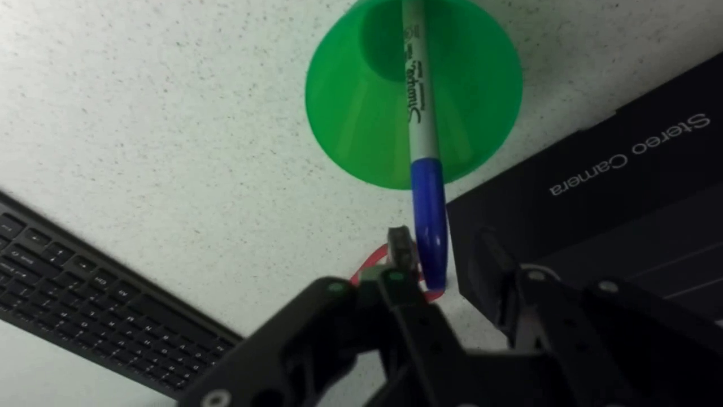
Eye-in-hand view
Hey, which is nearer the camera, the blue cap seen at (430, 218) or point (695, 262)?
the blue cap seen at (430, 218)
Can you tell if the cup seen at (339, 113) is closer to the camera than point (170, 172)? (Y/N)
Y
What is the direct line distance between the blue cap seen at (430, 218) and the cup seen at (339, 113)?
2.4 in
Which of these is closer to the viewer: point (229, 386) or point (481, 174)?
point (229, 386)
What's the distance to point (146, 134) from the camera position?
10.2 in
